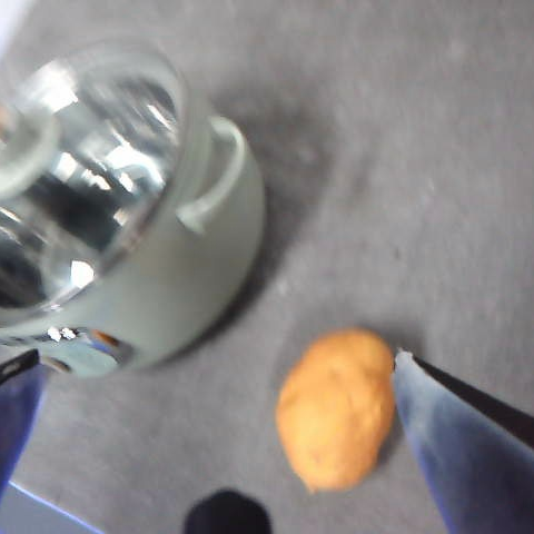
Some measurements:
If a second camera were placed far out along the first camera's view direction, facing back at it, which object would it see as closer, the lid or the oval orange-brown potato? The lid.
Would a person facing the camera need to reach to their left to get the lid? No.
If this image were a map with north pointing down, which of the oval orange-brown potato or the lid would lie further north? The oval orange-brown potato.
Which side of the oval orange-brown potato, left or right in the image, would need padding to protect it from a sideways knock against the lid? Left.
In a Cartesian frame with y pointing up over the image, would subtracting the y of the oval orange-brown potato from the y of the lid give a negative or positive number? Positive.
